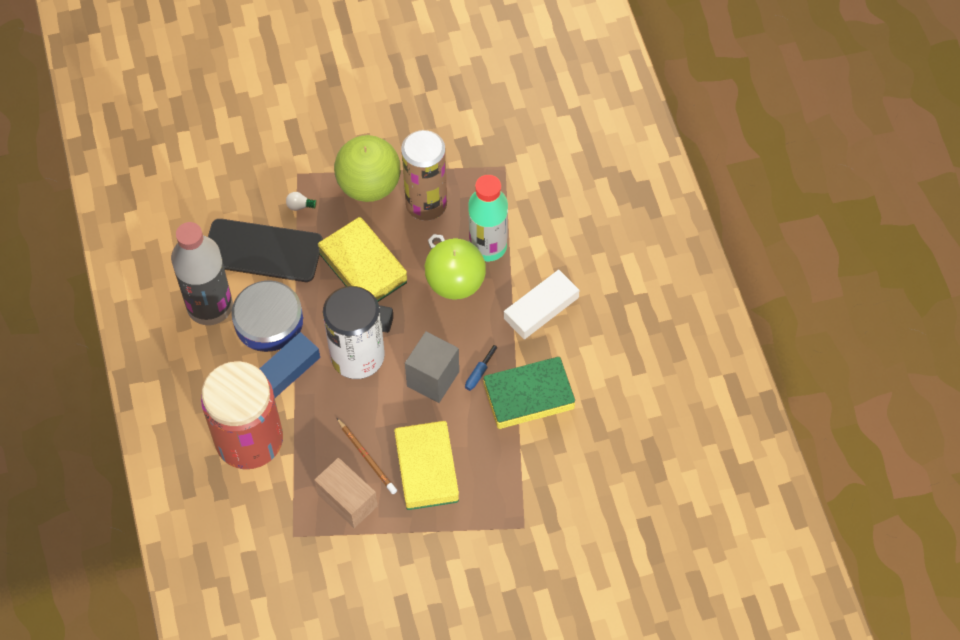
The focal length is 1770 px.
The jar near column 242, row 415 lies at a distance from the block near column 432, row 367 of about 0.24 meters.
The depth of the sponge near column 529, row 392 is 2.11 meters.
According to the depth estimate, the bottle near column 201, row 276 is 2.08 meters from the camera.
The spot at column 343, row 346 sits 2.07 meters from the camera.
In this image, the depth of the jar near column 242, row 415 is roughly 1.98 meters.
